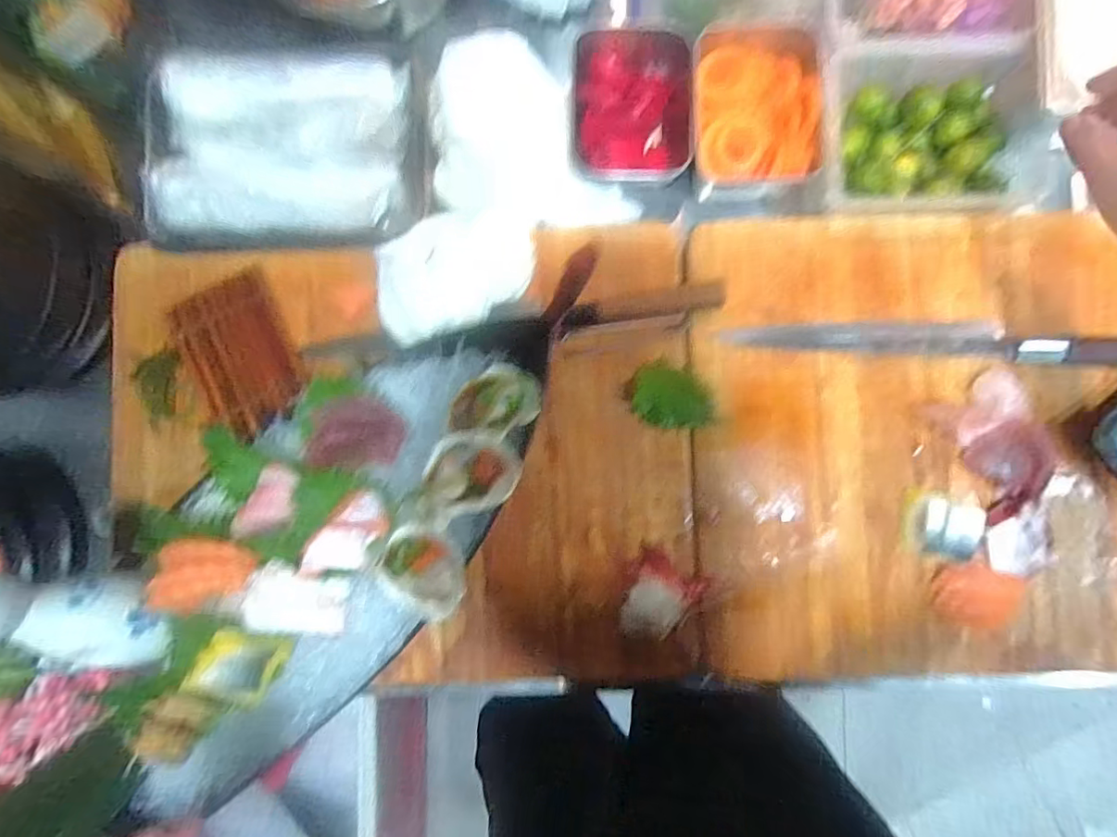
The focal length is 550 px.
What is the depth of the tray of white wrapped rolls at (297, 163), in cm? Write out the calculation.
Edge pixels: (145, 150), (418, 150)
Real size ≈ 23.9 cm
Apparent size = 418 - 145 = 273 px
Distance = focal length × real size / apparent size = 550 × 23.9 / 273 = 48.2 cm
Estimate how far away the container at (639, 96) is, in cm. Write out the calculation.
Edge pixels: (631, 27), (631, 182)
Real size ≈ 14.0 cm
Apparent size = 182 - 27 = 155 px
Distance = focal length × real size / apparent size = 550 × 14.0 / 155 = 49.7 cm
